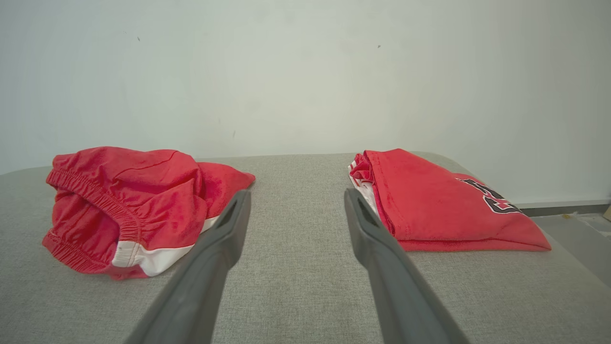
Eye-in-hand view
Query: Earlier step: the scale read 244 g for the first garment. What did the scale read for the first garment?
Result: The scale read 244 g.
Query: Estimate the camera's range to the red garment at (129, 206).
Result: about 25.6cm
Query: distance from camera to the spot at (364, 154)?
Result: about 35.4cm
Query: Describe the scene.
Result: Two red pieces of clothing with white trim lie on a grey surface in front of a plain pale wall. The left one is bunched up with gathered elastic showing, and the right one is folded with a dark and white logo. Two dark gripper fingers reach in from the bottom.
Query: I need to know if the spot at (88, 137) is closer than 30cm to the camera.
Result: no
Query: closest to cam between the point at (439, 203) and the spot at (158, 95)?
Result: the point at (439, 203)
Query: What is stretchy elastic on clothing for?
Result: It keeps the clothing snug on the body while still letting it stretch.
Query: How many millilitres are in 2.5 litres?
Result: 2500 millilitres
